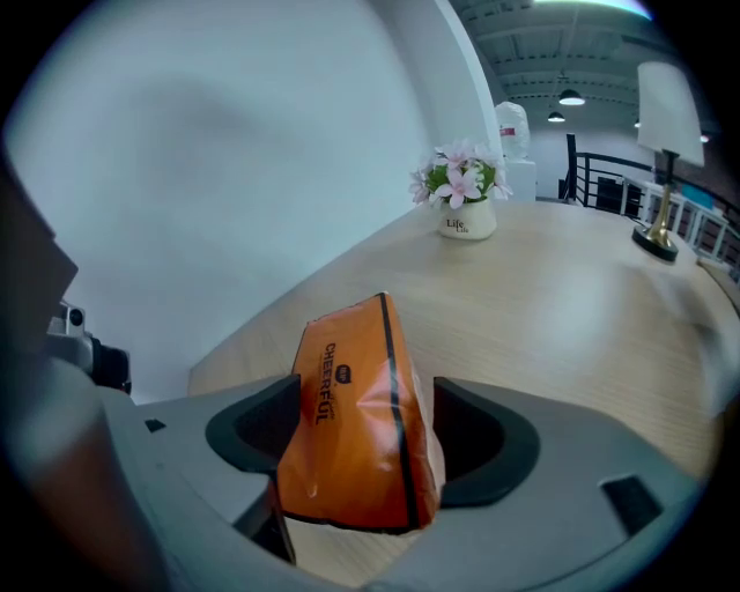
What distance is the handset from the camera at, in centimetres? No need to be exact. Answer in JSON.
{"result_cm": null}
